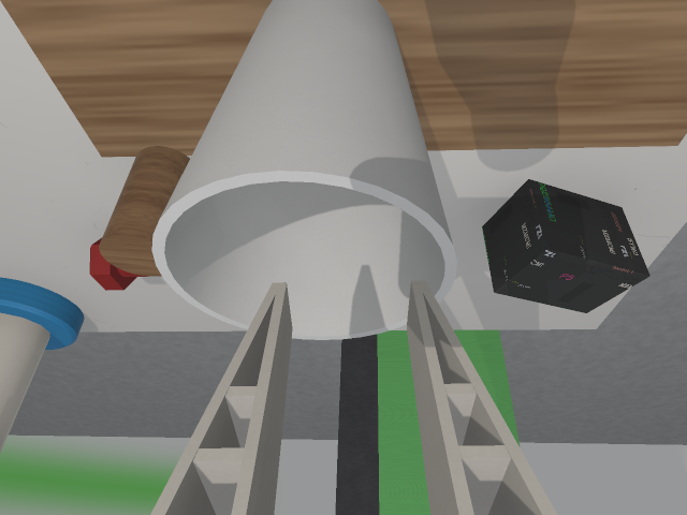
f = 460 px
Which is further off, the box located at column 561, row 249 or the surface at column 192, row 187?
the box located at column 561, row 249
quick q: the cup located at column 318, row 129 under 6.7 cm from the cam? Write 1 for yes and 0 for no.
0
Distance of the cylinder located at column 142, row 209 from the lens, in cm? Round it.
21 cm
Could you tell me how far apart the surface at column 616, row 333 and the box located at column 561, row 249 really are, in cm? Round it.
248 cm
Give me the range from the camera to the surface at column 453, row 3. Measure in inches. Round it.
7 in
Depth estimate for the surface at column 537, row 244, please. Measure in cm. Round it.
22 cm
